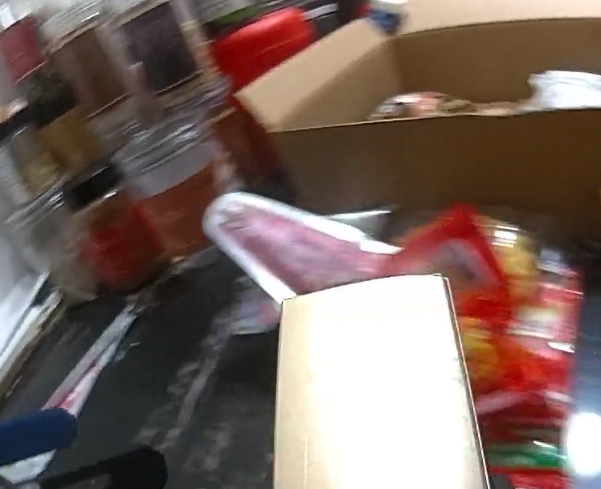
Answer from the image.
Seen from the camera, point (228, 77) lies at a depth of 44.0 cm.
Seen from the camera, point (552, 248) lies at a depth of 23.9 cm.
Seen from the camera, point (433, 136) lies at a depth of 26.9 cm.
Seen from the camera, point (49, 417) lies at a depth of 19.1 cm.
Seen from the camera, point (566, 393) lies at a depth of 17.6 cm.
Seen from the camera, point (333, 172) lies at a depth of 32.5 cm.
